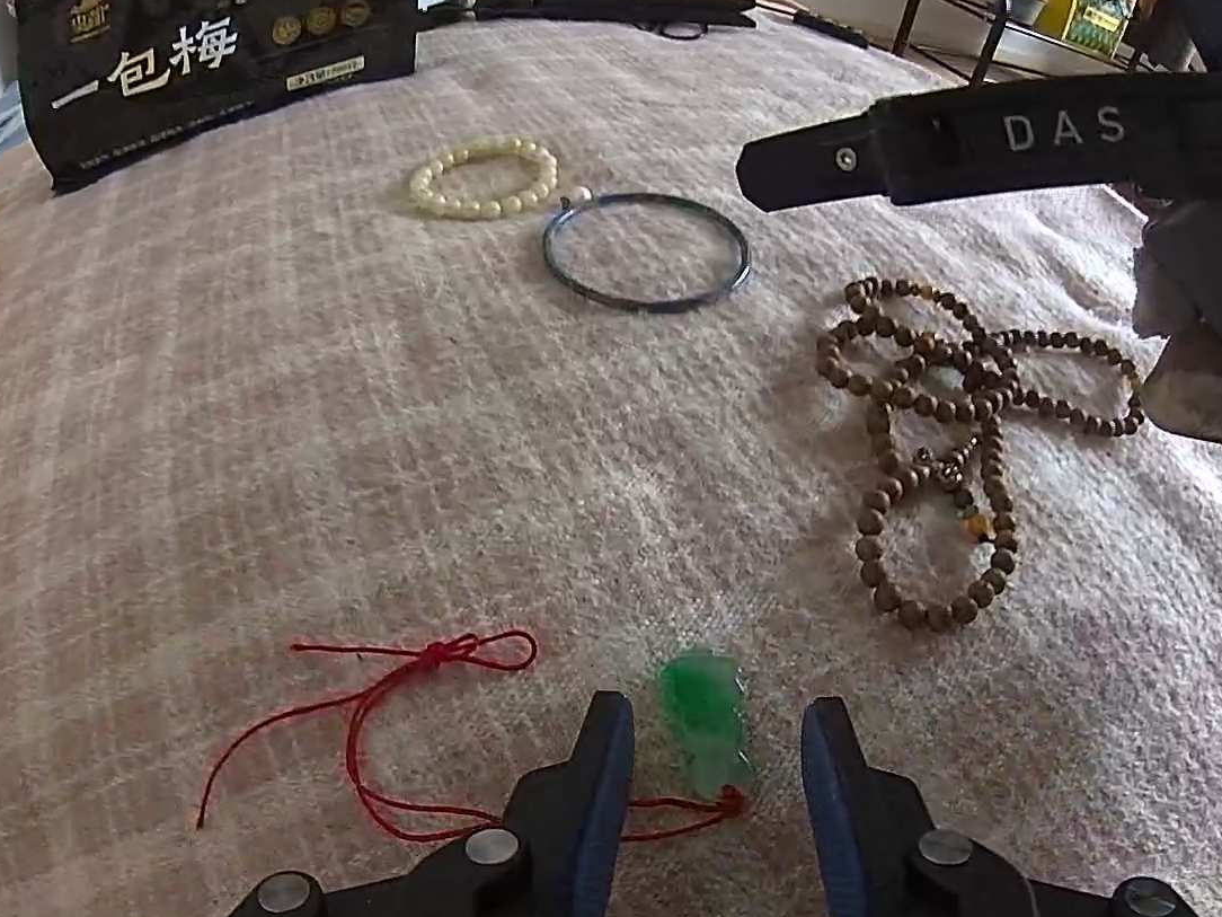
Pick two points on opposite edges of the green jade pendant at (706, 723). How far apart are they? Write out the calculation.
Physical span ≈ 1.4 cm
Opposite edges: (673, 732), (742, 715)
Apparent span = √((742 − 673)² + (732 − 715)²) = 71 px
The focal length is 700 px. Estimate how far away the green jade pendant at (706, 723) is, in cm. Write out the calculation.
Depth = focal length × physical span / apparent span = 700 × 1.4 / 71 = 13.8 cm
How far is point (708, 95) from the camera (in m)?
0.322
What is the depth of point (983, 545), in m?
0.173
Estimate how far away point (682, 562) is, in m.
0.155
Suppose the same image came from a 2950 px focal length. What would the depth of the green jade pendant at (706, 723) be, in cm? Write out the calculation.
Depth = focal length × physical span / apparent span = 2950 × 1.4 / 71 = 58.2 cm
